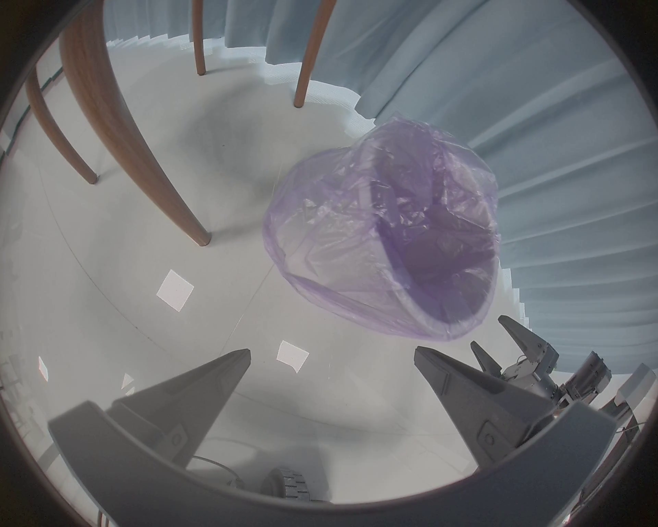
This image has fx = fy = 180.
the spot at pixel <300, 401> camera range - 0.307 m
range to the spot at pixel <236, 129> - 0.325 m
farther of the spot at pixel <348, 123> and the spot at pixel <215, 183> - The spot at pixel <348, 123>
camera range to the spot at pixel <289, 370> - 0.310 m
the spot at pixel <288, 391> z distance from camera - 0.302 m
